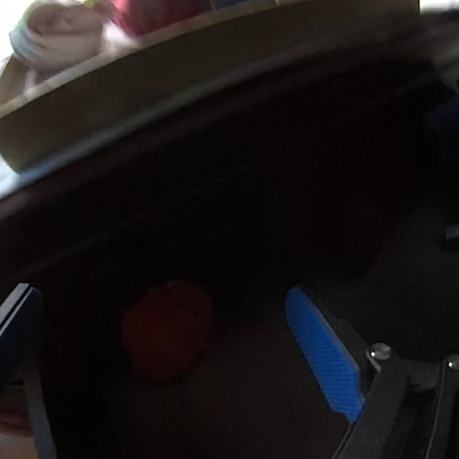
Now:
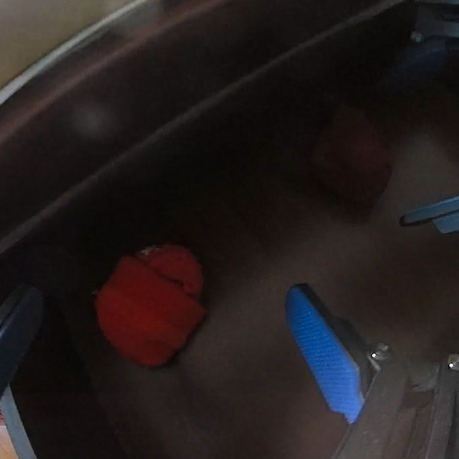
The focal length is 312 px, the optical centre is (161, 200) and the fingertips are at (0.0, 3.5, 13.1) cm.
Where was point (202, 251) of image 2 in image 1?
[214, 292]
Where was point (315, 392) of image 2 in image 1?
[315, 396]
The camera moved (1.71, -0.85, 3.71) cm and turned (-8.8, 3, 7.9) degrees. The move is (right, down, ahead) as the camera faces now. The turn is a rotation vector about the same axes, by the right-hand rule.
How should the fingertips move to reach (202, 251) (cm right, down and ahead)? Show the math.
In image 1: (214, 292)
Lens distortion: too large to triangulate
Estimated depth: about 20.3 cm
Right of the camera = (x - centre x) * depth / focal length = (202 - 161) * 20.3 / 312 = 2.7 cm
Down from the camera = (y - centre y) * depth / focal length = (251 - 200) * 20.3 / 312 = 3.3 cm
Offset = (right, down, depth) - fingertips = (2.7, 3.3, 20.3) - (0.0, 3.5, 13.1) = (2.7, -0.2, 7.2) cm
Between the fingers? no
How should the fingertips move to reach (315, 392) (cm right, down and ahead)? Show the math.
In image 1: (315, 396)
Lens distortion: too large to triangulate
Estimated depth: about 13.8 cm
Right of the camera: about 8.9 cm
Down from the camera: about 11.0 cm
Offset = (right, down, depth) - fingertips = (8.9, 11.0, 13.8) - (0.0, 3.5, 13.1) = (8.9, 7.5, 0.7) cm
Between the fingers? no
